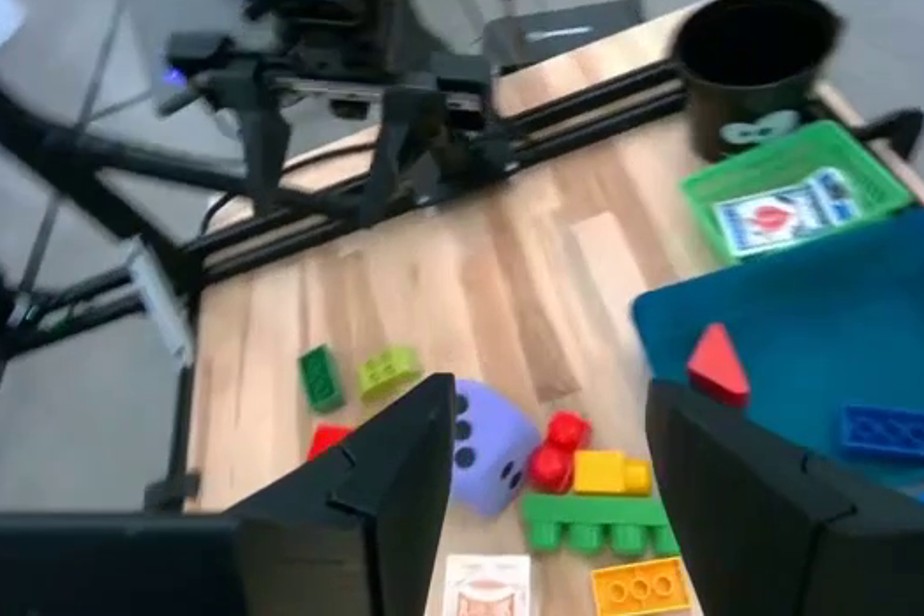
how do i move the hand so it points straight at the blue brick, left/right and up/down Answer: Right by 27.5 centimeters, then down by 17.9 centimeters
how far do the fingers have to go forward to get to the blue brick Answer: 25.7 centimeters
